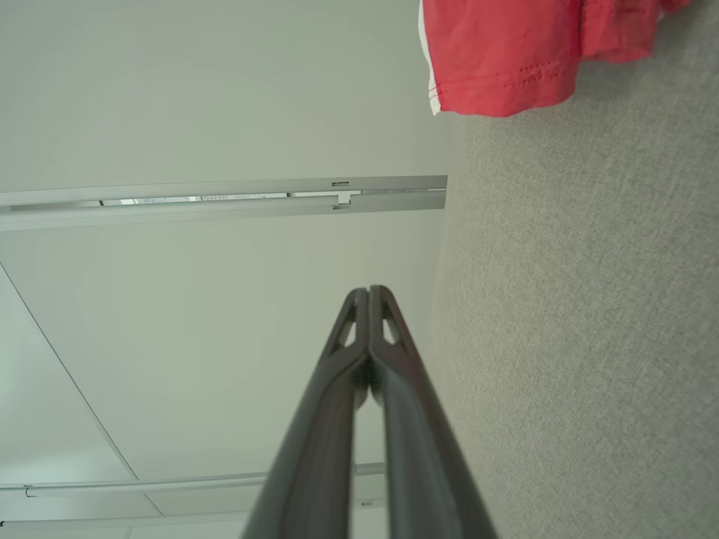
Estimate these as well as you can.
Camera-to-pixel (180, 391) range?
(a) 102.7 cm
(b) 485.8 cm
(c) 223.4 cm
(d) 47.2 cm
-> a
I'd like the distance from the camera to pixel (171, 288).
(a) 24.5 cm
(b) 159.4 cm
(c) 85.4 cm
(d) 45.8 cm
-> c
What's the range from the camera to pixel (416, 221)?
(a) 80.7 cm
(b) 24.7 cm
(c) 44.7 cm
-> a
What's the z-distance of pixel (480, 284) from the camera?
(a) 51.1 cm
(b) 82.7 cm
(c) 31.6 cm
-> c
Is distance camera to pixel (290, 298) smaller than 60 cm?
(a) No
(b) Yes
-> a
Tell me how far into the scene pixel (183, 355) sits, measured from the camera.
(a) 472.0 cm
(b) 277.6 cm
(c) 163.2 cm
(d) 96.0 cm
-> d
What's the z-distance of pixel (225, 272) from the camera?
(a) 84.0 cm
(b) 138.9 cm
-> a
